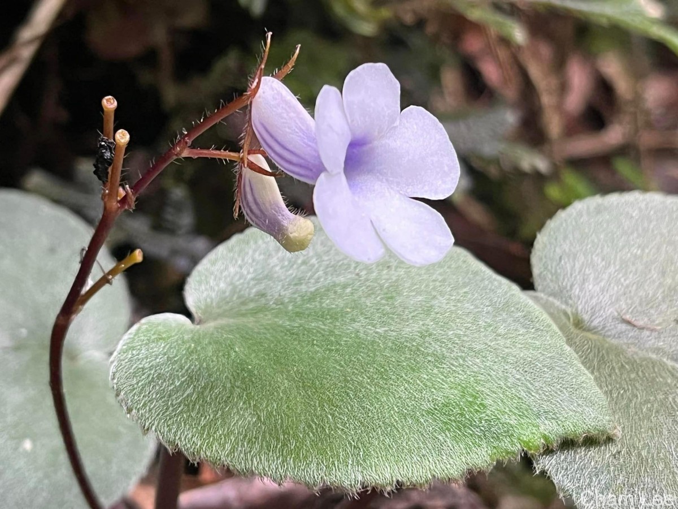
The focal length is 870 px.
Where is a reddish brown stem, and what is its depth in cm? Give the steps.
Location: (185, 143)
Opposite edges: (120, 201), (247, 94)
Size in the image = √((247 - 120)² + (201 - 94)²) = 166 px
Actual size ≈ 1.3 cm
Distance = focal length × actual size / size in the image = 870 × 1.3 / 166 = 6.8 cm
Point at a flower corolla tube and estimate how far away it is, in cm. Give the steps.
Location: (363, 163)
Opposite edges: (264, 77), (451, 246)
Size in the image = √((451 - 264)² + (246 - 77)²) = 252 px
Actual size ≈ 1.9 cm
Distance = focal length × actual size / size in the image = 870 × 1.9 / 252 = 6.6 cm
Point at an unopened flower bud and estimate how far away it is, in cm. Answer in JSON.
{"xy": [272, 209], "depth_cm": 6.9}
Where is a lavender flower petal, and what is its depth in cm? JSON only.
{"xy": [411, 157], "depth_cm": 6.7}
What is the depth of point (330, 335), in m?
0.07
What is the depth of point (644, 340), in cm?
8.2
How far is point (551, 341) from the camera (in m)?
0.07
